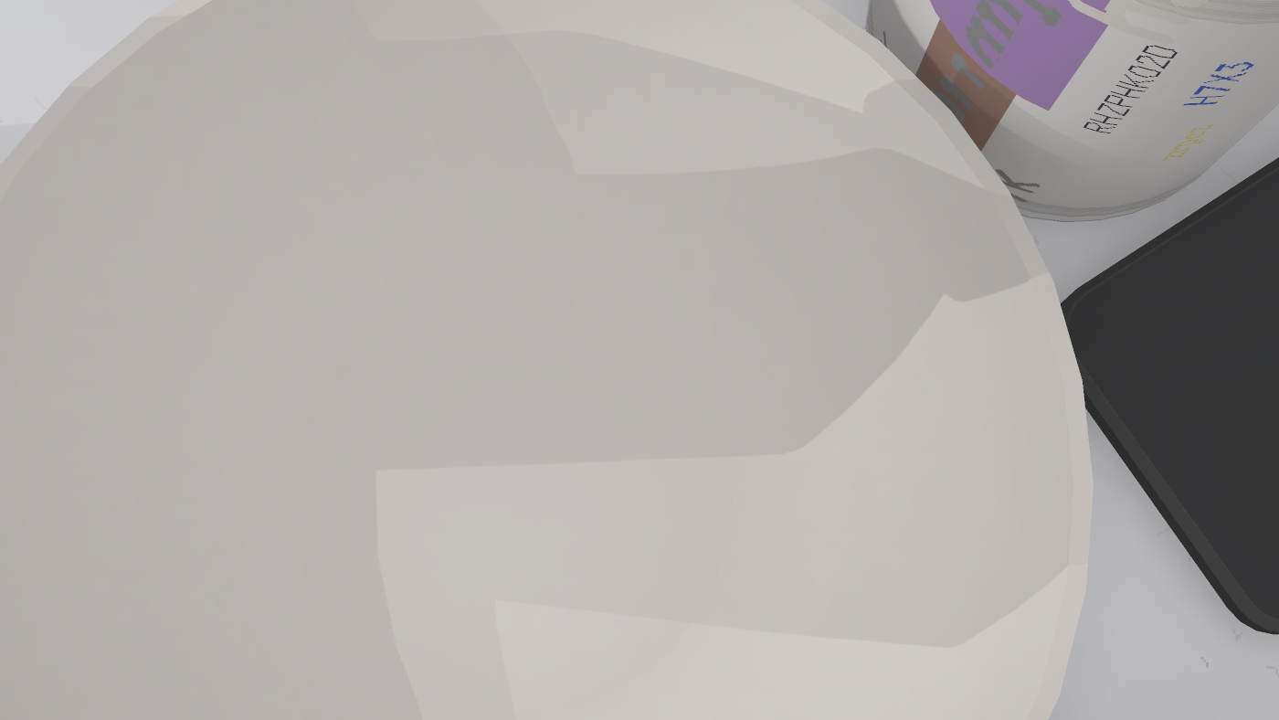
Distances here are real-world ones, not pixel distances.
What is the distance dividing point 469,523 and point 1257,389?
14.2 cm

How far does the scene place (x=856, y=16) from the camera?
31.4cm

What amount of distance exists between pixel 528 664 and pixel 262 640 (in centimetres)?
4.7

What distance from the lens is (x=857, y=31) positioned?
267 millimetres

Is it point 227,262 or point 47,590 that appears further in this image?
point 227,262

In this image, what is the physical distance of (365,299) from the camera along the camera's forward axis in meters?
0.30

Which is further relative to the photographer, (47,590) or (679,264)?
(679,264)

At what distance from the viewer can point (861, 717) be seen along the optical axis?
0.887ft

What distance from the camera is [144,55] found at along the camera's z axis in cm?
26.8

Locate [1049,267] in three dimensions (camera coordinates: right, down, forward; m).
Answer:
(0.076, -0.017, 0.304)

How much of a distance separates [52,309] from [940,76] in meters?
0.15

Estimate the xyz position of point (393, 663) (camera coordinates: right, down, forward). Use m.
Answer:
(-0.043, 0.053, 0.287)

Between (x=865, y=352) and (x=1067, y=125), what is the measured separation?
5.4 centimetres

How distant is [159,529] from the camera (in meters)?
0.28

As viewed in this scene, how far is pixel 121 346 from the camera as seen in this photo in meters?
0.28

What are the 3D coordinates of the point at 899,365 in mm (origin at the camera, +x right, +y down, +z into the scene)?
(45, 1, 282)

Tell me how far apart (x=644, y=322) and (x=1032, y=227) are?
0.07 metres

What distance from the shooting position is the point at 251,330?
11.61 inches

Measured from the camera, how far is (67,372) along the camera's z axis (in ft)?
0.91

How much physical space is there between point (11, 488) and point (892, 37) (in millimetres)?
166
